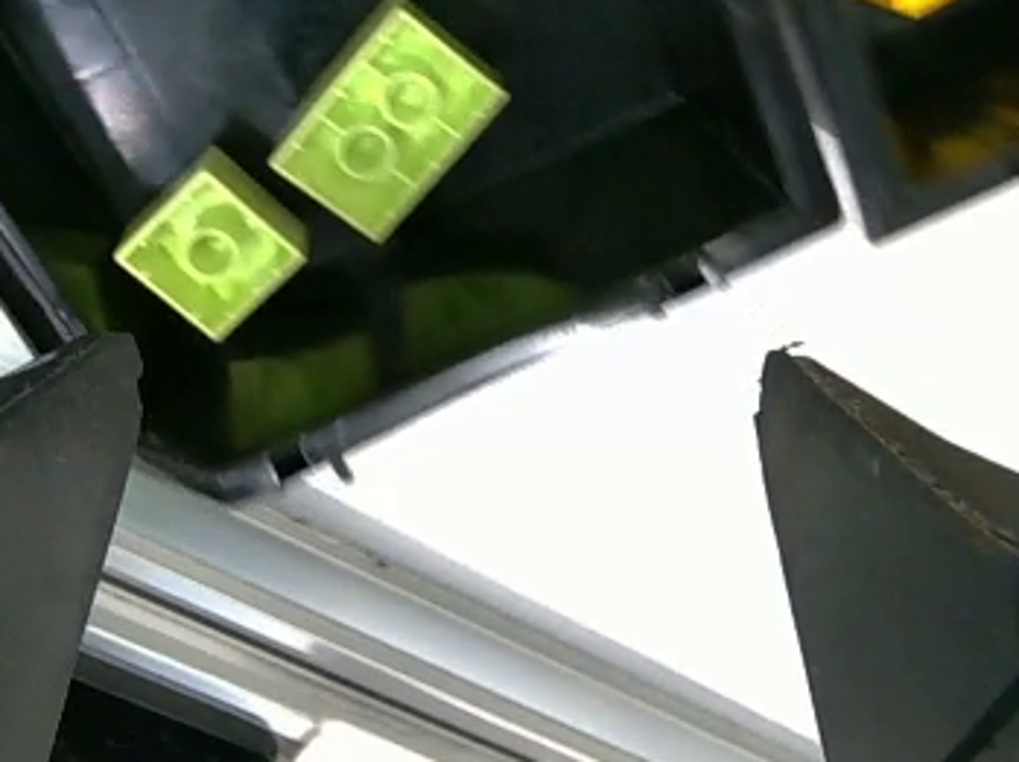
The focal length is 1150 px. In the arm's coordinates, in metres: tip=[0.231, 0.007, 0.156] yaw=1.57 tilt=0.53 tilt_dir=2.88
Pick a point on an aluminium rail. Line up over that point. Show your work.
Aluminium rail: at (430, 643)
Going straight down, the gripper lands at: (384, 119)
Offset right in the picture ≈ 0.011 m
Offset up in the picture ≈ -0.184 m
Picture right, in the arm's axes = (cos(yaw), sin(yaw)) = (cos(1.57), sin(1.57)) = (0.001, 1.000)
Picture up, in the arm's axes = (-sin(yaw), cos(yaw)) = (-1.000, 0.001)
Move = offset right × picture right + offset up × picture up = 0.011 × (0.001, 1.000) + (-0.184) × (-1.000, 0.001) = (0.184, 0.011) m
Target = tip + move = (0.231, 0.007) + (0.184, 0.011) = (0.415, 0.018) m
Length of the move = √(0.184² + 0.011²) = 0.184 m
Lined up before the move (within 0.02 m)? 0.184 ≥ 0.02, so no
